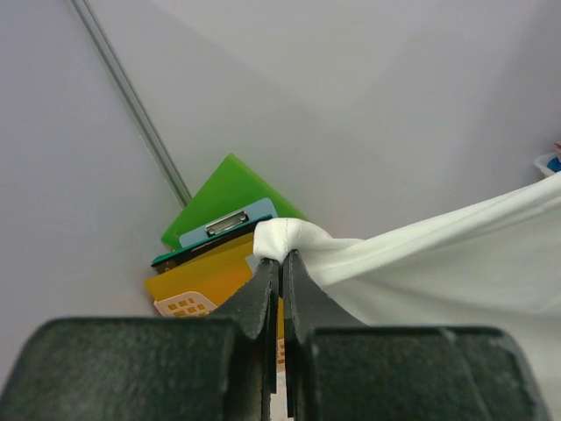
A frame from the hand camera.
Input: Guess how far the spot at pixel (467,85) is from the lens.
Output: 79.7 cm
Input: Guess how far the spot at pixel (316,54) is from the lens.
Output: 75.3 cm
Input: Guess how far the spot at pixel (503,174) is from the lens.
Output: 91.2 cm
